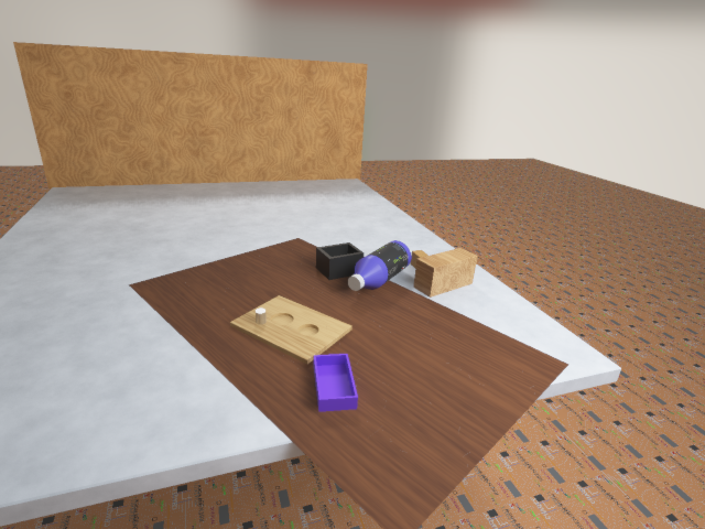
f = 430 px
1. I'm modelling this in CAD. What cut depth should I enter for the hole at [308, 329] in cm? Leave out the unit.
0.7
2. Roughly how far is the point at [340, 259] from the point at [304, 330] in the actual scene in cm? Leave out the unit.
22.0
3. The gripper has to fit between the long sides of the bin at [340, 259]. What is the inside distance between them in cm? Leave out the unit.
5.2
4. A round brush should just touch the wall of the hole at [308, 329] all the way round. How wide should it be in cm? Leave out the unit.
3.6
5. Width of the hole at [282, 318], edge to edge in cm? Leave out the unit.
4.0
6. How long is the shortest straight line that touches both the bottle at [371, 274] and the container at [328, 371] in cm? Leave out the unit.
20.0
